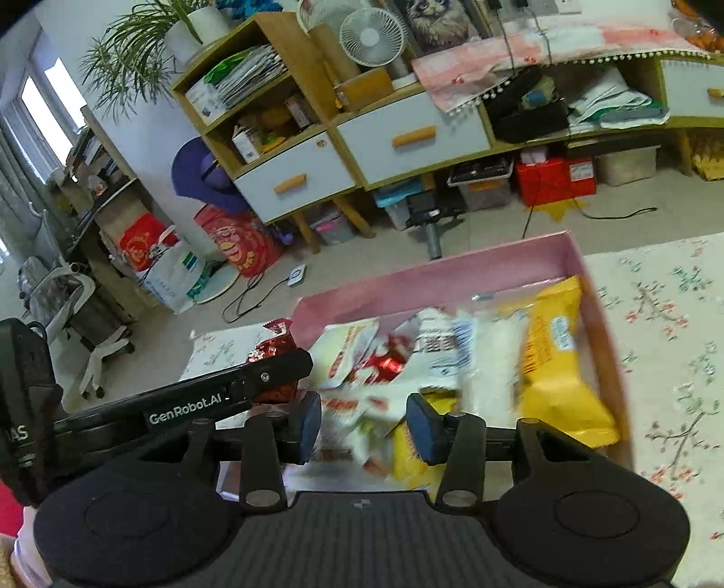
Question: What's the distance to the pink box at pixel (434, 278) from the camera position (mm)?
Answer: 272 millimetres.

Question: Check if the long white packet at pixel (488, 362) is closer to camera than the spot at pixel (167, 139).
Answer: Yep.

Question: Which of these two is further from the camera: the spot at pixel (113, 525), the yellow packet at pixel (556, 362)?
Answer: The yellow packet at pixel (556, 362).

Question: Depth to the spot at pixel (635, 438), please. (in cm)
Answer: 10.6 centimetres.

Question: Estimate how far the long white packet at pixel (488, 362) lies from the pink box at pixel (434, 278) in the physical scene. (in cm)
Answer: 12.7 centimetres.

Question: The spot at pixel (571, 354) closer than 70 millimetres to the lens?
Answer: Nope.

